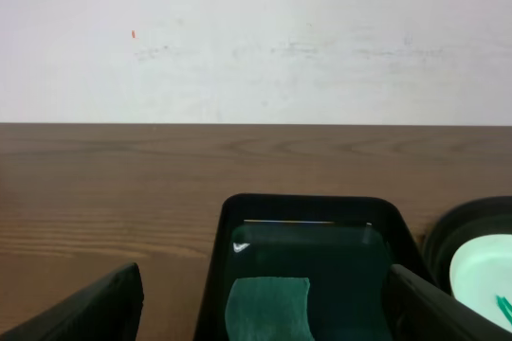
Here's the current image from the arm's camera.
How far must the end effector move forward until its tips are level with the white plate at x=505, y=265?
About 16.2 cm, forward only.

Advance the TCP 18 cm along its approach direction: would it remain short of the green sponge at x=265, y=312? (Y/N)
N.

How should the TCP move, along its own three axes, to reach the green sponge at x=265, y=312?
Move 0.2 cm to the right, 13.0 cm down and 9.4 cm forward.

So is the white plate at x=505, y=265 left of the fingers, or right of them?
Confirmed: right.

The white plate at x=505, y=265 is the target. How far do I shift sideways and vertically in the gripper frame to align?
The alignment correction needed for the white plate at x=505, y=265 in the gripper frame is 24.2 cm to the right and 14.7 cm down.

